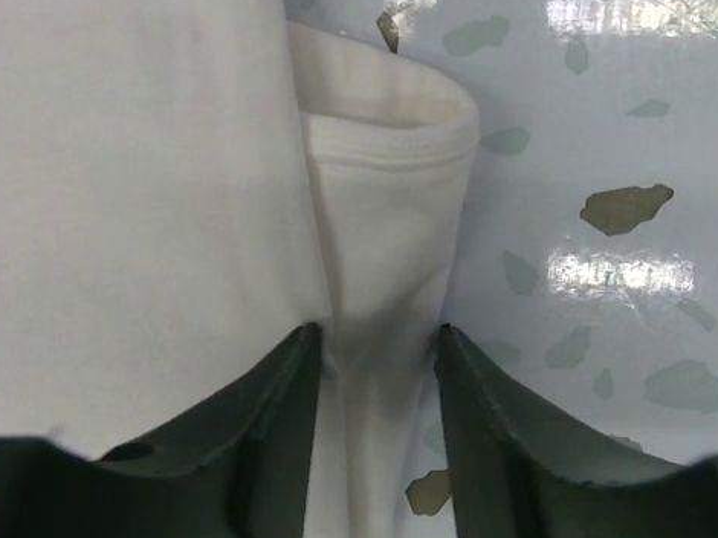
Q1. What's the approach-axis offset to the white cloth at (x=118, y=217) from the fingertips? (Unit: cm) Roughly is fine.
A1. roughly 2 centimetres

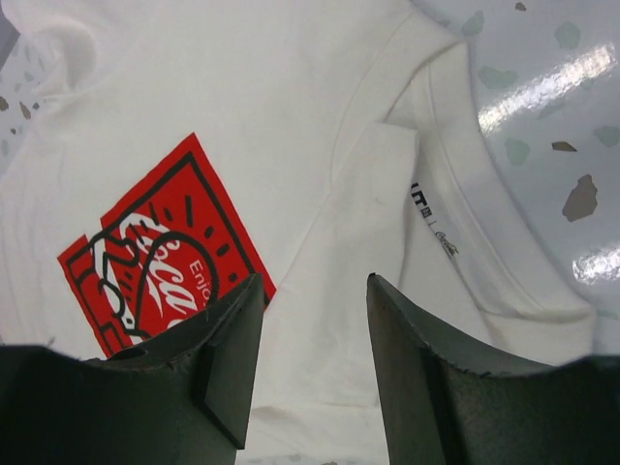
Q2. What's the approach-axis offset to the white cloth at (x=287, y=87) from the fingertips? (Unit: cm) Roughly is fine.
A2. roughly 14 centimetres

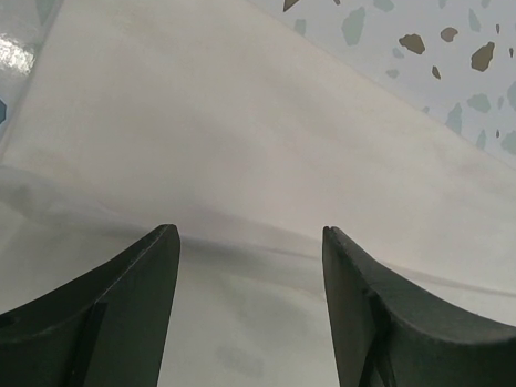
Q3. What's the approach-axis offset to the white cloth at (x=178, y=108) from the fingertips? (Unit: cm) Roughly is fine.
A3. roughly 7 centimetres

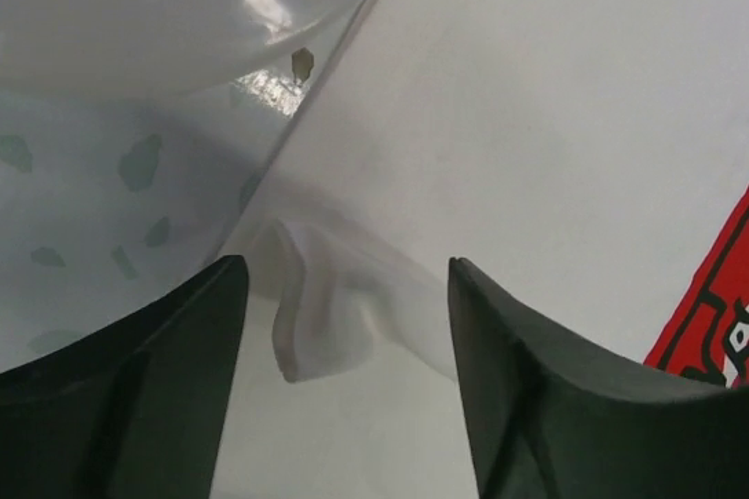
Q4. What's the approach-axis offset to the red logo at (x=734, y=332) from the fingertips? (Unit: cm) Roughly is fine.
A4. roughly 5 centimetres

